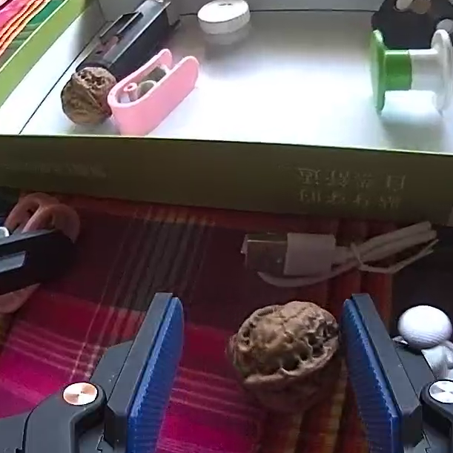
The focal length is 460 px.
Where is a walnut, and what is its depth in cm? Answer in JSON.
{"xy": [283, 351], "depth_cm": 10.4}
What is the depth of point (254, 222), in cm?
16.0
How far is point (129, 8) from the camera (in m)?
0.263
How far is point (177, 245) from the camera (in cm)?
15.9
